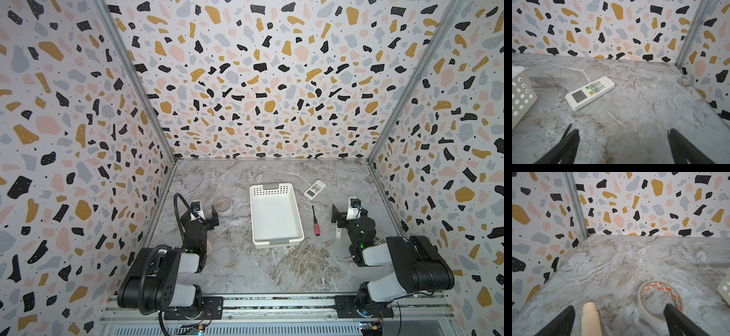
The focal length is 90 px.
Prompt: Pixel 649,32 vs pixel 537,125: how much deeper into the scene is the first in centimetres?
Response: 21.5 centimetres

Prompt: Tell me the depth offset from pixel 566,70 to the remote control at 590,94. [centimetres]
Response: -11.1 centimetres

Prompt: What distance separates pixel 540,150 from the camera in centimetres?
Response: 16.9 centimetres

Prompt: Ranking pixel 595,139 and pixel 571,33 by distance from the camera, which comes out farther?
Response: Pixel 571,33

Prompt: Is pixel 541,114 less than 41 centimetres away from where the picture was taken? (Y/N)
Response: Y

